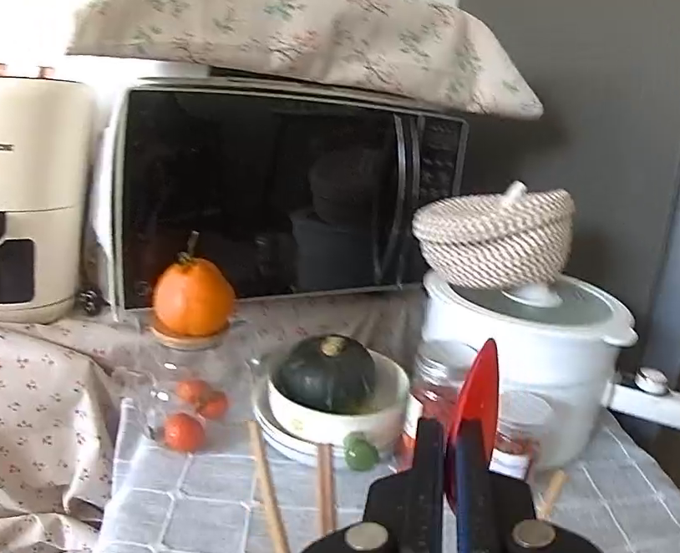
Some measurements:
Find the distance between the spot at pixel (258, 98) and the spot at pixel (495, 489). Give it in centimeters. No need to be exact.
about 52 centimeters
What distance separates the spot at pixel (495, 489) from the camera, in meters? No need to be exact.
about 0.09 meters
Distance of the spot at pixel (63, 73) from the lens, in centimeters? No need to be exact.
about 55 centimeters
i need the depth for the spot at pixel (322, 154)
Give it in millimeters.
about 599 millimeters
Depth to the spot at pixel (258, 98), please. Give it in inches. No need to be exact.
about 21 inches
